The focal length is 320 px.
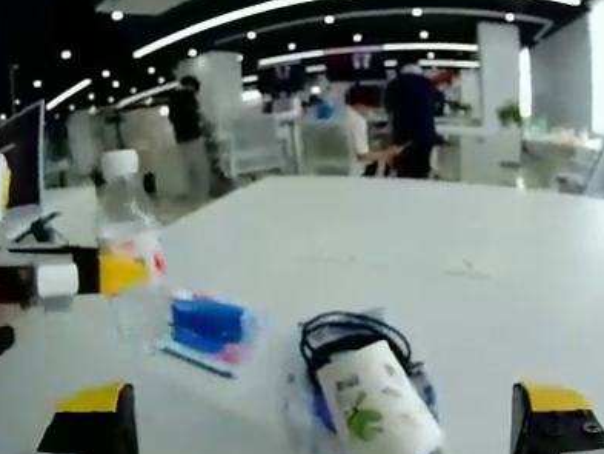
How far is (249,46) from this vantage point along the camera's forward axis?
196.34 inches

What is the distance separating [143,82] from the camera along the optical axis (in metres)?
4.489

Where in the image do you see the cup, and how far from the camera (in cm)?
[377,419], 16.4 cm

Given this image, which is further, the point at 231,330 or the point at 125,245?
the point at 231,330

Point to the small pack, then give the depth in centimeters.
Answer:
(208, 327), 35.4 centimeters

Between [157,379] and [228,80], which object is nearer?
[157,379]

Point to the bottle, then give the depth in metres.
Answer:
(131, 248), 0.230 metres

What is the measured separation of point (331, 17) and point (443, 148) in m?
3.176

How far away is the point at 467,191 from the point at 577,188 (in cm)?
160.1

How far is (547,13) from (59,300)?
5.946 metres

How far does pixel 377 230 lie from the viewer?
25.23 inches

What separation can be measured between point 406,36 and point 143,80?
14.537ft

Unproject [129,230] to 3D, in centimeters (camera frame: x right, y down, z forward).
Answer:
(-13.5, 0.1, 23.0)

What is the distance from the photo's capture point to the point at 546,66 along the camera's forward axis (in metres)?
3.770

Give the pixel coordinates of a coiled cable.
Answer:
[346,334]

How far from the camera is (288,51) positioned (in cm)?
504.6

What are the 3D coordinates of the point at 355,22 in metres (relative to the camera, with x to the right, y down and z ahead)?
(0.838, -3.437, 4.633)

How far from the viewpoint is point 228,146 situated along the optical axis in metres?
2.943

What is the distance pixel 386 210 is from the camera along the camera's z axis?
747 millimetres

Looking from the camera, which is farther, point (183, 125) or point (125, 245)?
point (183, 125)

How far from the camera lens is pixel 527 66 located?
14.206 ft
